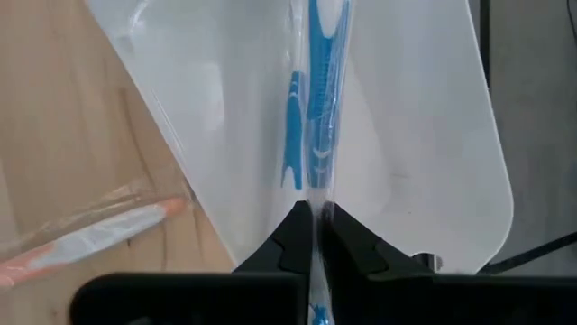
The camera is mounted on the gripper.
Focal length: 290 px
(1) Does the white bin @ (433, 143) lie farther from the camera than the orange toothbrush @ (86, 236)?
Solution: Yes.
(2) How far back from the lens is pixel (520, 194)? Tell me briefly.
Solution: About 68.0 in from the camera.
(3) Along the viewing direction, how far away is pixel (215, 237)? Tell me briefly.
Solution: That's 6.9 in.
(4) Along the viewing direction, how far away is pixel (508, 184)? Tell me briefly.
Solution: That's 5.8 in.
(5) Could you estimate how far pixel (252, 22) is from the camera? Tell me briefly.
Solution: Somewhere near 6.7 in.
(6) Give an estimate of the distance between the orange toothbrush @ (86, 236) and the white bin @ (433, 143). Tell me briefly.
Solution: Roughly 7.6 in.
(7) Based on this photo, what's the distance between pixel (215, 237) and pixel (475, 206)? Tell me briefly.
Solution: It comes to 5.9 in.
